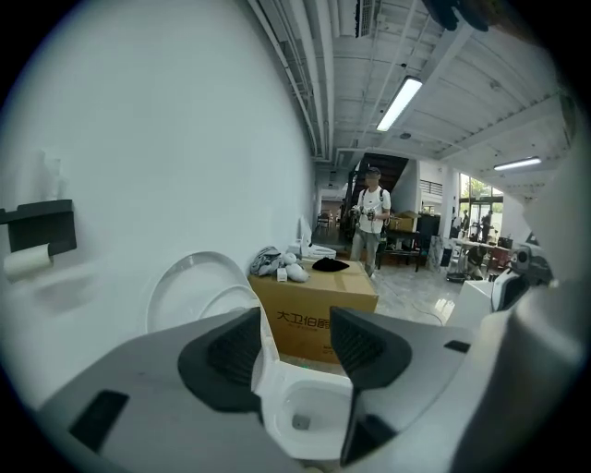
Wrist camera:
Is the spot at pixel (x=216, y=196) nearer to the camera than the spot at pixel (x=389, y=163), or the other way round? The spot at pixel (x=216, y=196) is closer to the camera.
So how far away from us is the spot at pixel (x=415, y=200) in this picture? Approximately 3.15 metres.
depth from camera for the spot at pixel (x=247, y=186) About 0.85 metres.
